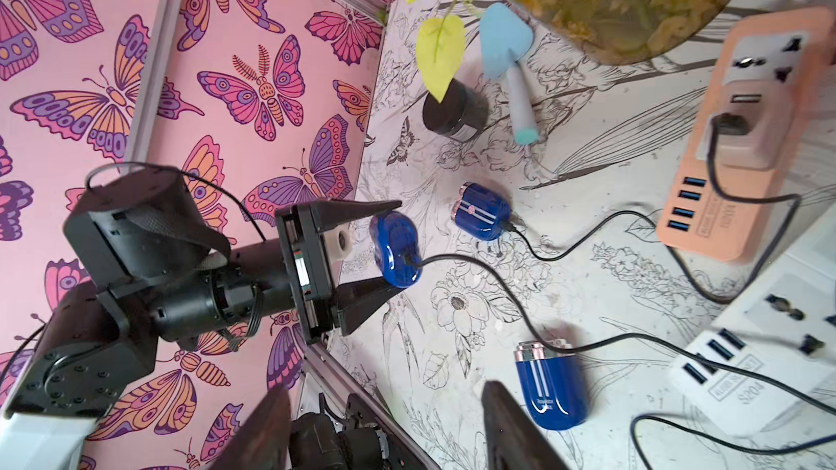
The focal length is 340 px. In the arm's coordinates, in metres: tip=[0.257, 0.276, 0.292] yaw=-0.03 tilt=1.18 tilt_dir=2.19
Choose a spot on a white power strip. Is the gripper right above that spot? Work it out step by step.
White power strip: pixel (756, 337)
Spot straight below the gripper: (703, 374)
Gap right in the image ≈ 0.031 m
Gap up in the image ≈ 0.021 m
Image right, in the arm's axes = (cos(yaw), sin(yaw)) = (cos(-0.03), sin(-0.03)) = (1.000, -0.030)
Image up, in the arm's axes = (-sin(yaw), cos(yaw)) = (0.030, 1.000)
Move = gap right * image right + gap up * image up = 0.031 * (1.000, -0.030) + 0.021 * (0.030, 1.000) = (0.032, 0.020) m
Target = tip + move = (0.257, 0.276) + (0.032, 0.020) = (0.289, 0.296) m
Length of the move = sqrt(0.032^2 + 0.020^2) = 0.038 m
Lined up (within 0.02 m)? 0.038 >= 0.02, so no
